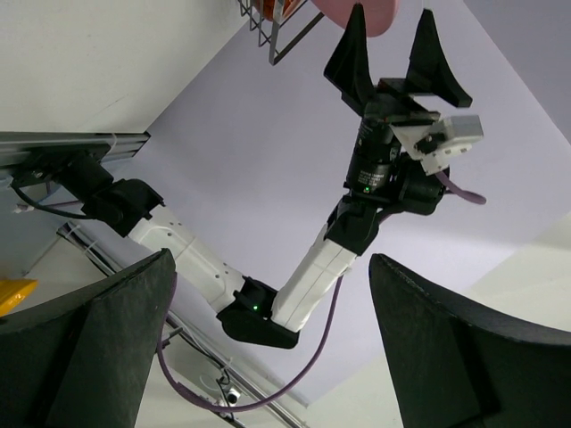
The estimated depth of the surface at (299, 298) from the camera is 21.2 inches.
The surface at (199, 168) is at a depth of 32.9 inches.
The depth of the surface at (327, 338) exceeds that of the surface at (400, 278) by 34.7 inches.
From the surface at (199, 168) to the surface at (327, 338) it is 23.1 inches.
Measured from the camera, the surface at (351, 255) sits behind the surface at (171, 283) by 13.3 inches.
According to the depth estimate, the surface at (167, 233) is 21.1 inches from the camera.
